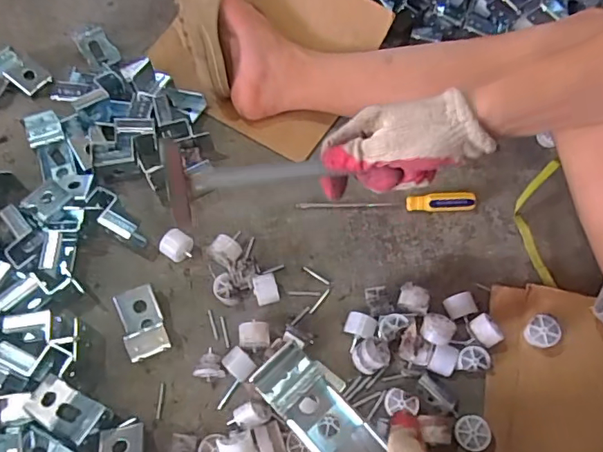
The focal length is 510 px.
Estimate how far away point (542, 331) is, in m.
0.556
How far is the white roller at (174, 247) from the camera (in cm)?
63.2
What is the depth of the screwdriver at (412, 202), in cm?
65.3
